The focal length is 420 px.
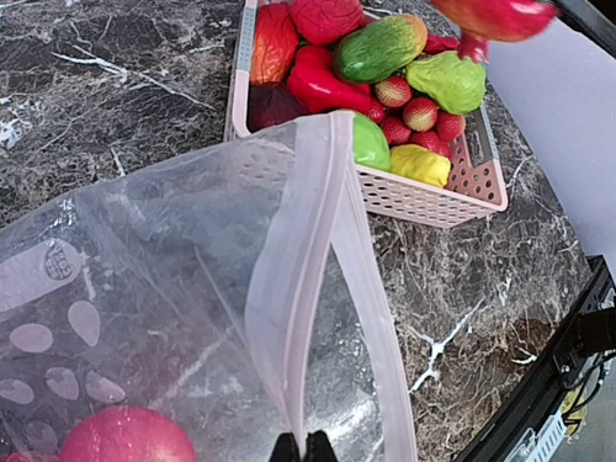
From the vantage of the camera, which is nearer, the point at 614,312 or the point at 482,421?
the point at 482,421

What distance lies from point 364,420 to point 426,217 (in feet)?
0.702

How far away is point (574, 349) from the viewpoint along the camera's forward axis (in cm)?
51.0

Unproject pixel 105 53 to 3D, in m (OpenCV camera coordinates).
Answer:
(-0.193, -0.170, 0.348)

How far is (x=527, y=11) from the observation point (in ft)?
0.473

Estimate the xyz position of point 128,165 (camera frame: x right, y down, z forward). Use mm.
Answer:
(-148, -54, 326)

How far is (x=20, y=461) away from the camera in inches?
7.41

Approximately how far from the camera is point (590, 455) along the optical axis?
0.477 meters

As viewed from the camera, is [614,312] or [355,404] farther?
[614,312]

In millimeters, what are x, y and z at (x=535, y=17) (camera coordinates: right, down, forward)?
(97, -90, 146)

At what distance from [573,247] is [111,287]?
26.67 inches

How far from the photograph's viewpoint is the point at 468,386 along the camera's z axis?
16.23 inches

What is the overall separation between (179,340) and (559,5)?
308mm

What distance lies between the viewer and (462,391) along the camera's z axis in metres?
0.406

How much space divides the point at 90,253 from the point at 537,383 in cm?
52.5

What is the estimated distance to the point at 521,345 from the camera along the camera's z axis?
474 mm

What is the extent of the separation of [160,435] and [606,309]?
1.909ft

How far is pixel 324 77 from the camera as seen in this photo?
365 millimetres

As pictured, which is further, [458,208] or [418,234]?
[418,234]

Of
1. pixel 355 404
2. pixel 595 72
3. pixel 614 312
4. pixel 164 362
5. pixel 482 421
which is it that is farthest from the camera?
pixel 595 72

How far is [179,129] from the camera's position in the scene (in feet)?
1.178

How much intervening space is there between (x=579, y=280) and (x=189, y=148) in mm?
619

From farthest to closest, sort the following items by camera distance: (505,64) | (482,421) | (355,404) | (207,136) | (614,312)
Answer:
(505,64)
(614,312)
(482,421)
(207,136)
(355,404)
